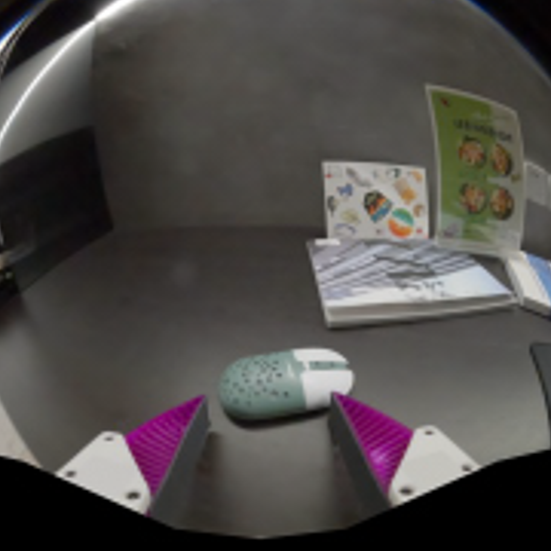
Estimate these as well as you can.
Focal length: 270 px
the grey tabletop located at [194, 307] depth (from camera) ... 0.334m
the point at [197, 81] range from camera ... 0.485m
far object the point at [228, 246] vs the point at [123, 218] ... The point at [123, 218]
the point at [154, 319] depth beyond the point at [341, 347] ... 0.061m
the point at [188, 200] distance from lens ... 0.645m
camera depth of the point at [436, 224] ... 0.428m
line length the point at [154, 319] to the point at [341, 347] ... 0.229m
